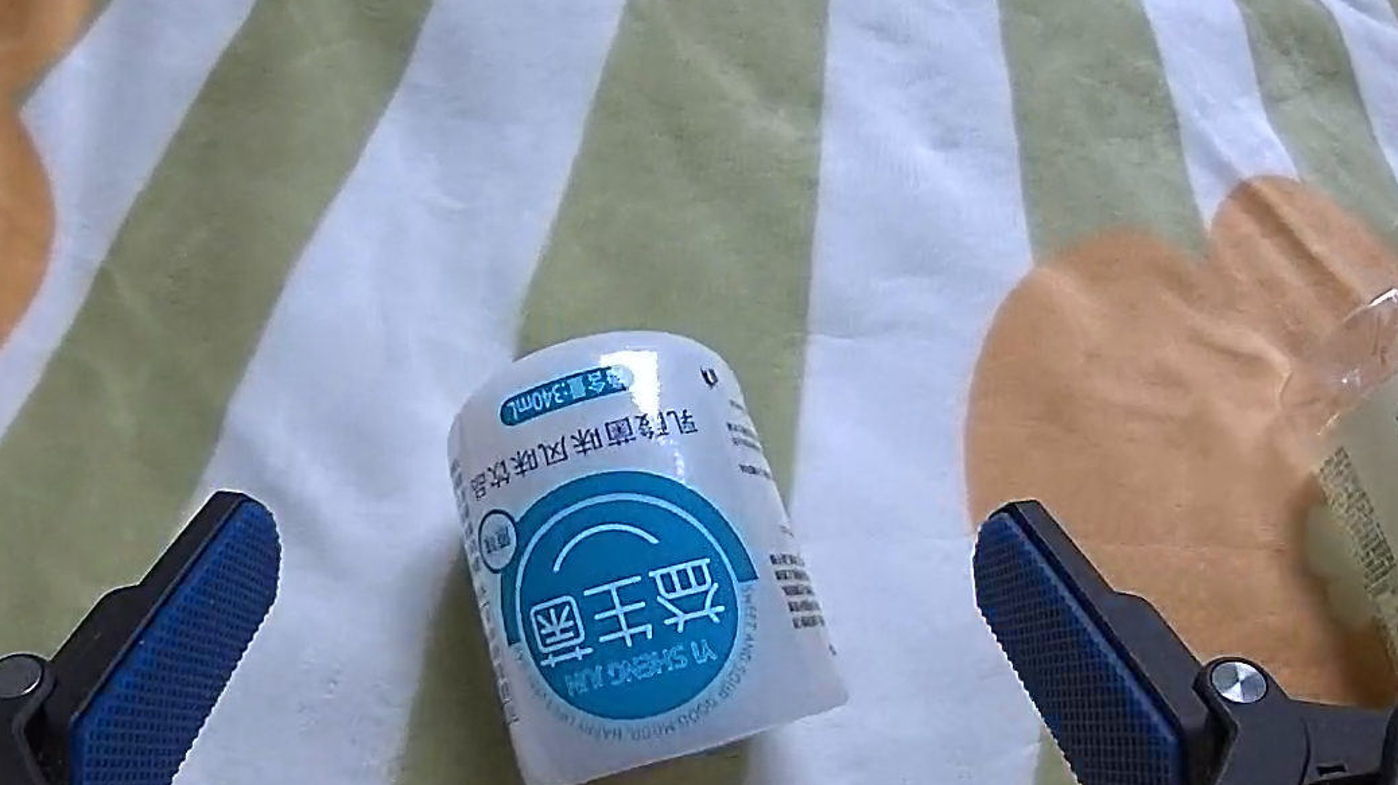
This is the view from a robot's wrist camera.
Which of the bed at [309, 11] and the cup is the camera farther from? The bed
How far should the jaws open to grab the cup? ~5.5 cm
